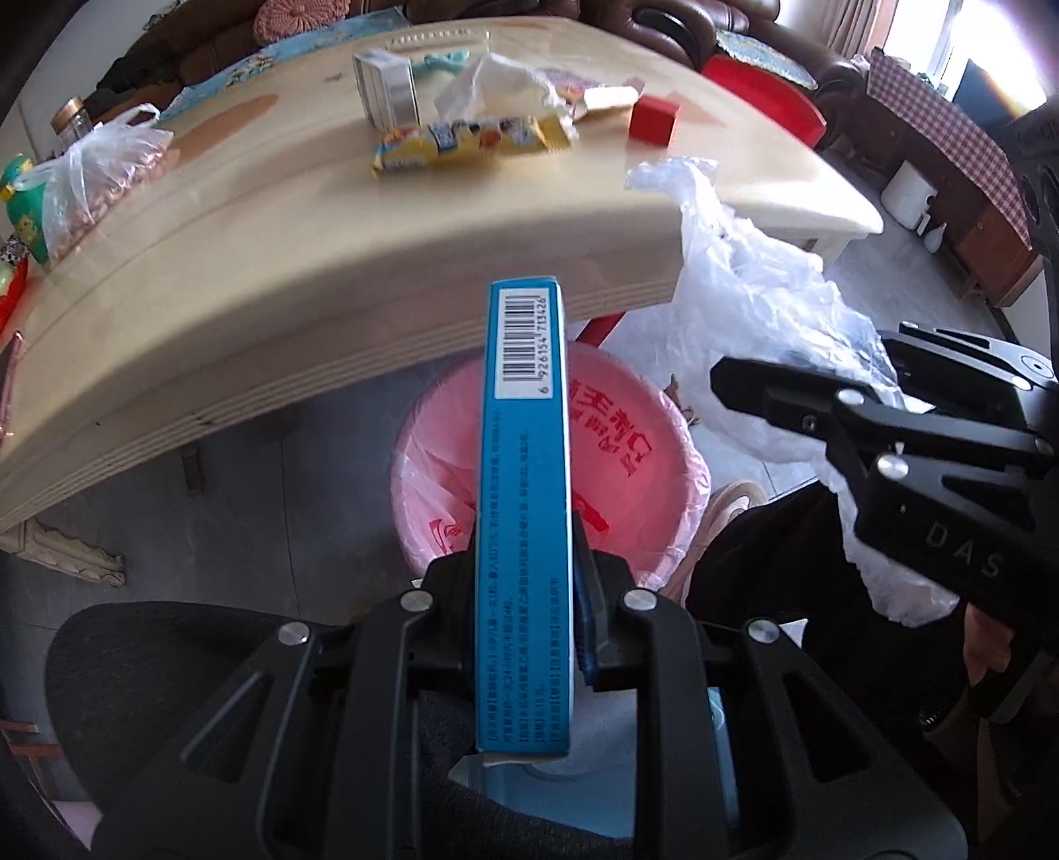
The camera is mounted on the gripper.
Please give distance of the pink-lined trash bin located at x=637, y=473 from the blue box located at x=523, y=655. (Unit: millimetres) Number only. 370
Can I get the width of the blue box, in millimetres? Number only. 18
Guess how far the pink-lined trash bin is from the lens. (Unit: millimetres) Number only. 418
